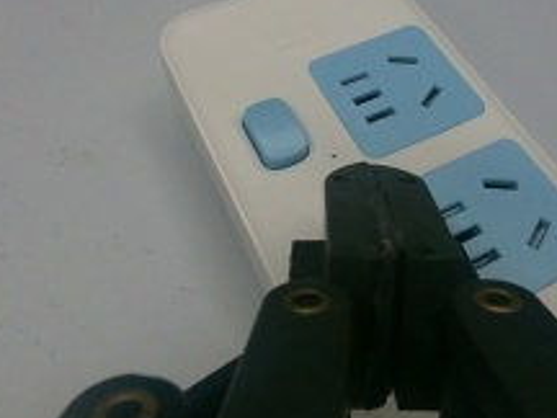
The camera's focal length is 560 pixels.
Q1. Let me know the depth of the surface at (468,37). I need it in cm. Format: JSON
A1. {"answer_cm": 18.3}

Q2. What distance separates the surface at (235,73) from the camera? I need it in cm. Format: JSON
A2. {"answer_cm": 14.1}

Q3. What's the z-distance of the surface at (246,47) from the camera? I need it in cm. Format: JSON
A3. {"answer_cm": 14.5}

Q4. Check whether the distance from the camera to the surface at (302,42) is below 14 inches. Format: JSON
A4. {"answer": true}

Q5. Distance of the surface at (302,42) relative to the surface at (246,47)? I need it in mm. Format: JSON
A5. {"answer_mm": 15}

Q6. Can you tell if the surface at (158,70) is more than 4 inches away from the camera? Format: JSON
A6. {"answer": true}

